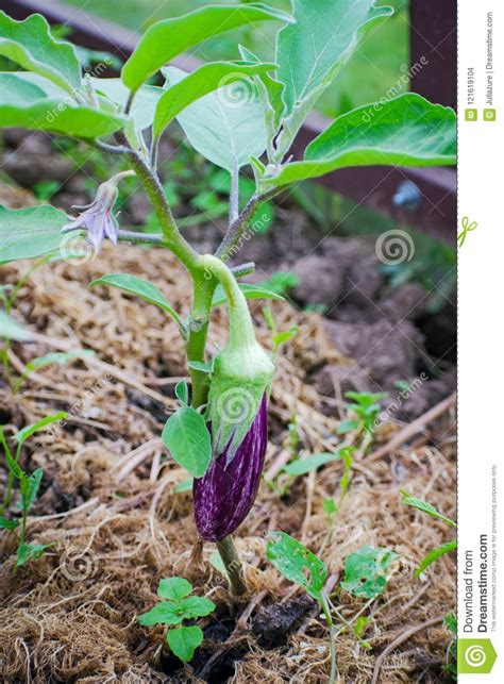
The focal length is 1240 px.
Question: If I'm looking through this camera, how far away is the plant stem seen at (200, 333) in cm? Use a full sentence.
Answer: Relative to the camera, the plant stem seen at (200, 333) sits at a depth of 78 centimeters.

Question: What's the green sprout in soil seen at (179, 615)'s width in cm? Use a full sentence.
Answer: The green sprout in soil seen at (179, 615) is roughly 5 centimeters across.

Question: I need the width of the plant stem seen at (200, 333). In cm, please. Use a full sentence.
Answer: Edge to edge, the plant stem seen at (200, 333) spans 1 centimeter.

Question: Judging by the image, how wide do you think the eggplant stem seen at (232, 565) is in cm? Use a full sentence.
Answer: The width across the eggplant stem seen at (232, 565) works out to 1 centimeter.

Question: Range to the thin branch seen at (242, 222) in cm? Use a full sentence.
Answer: The thin branch seen at (242, 222) sits 76 centimeters from the camera.

